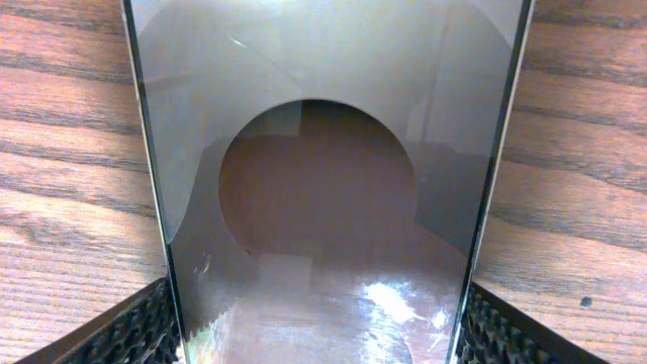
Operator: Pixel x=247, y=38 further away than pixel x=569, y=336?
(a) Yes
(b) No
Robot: b
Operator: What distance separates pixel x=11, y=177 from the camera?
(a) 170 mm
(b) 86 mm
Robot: b
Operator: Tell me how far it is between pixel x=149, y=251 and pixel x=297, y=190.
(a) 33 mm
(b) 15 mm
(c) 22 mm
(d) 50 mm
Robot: d
